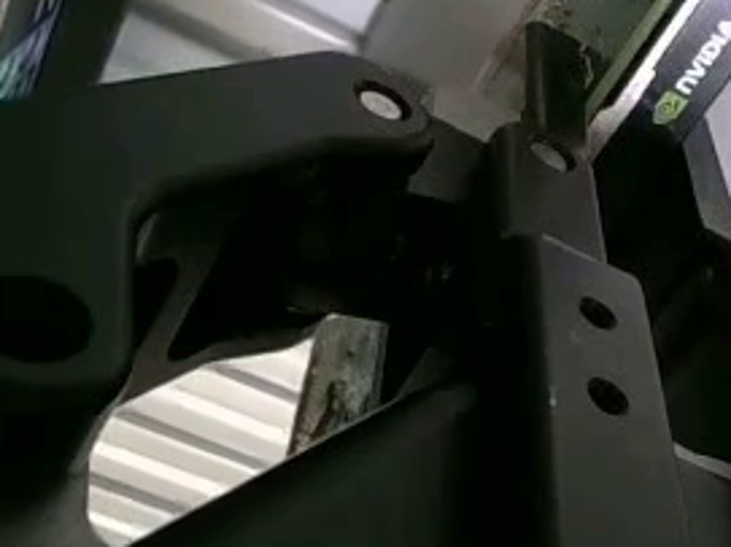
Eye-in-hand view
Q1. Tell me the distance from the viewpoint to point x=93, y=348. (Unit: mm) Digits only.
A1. 72

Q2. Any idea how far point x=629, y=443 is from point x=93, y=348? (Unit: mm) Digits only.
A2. 37

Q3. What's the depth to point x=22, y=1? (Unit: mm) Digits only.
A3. 258

